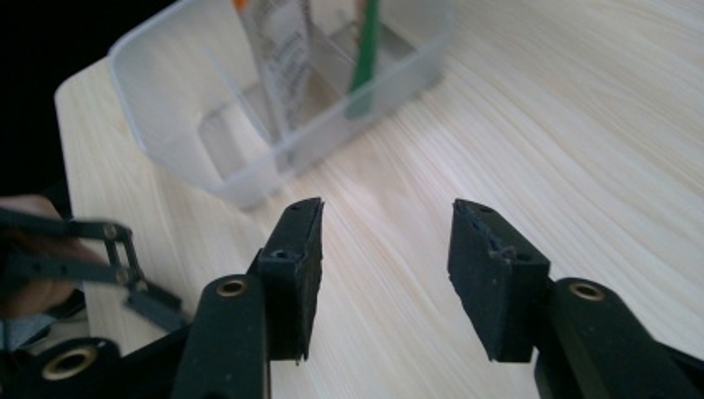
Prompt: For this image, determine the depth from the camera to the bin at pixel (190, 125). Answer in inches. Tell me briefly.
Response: About 13.4 inches.

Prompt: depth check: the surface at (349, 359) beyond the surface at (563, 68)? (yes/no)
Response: no

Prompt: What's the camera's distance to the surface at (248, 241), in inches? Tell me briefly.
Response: Around 11.0 inches.

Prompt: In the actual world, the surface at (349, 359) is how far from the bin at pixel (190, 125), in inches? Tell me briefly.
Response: About 10.1 inches, straight-line.

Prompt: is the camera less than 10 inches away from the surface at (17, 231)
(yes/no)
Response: yes

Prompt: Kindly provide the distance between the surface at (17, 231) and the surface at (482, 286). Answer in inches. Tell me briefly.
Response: About 7.9 inches.

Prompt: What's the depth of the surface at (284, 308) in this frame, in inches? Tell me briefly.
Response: 2.7 inches from the camera.

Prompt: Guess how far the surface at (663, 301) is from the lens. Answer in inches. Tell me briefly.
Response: 7.8 inches from the camera.

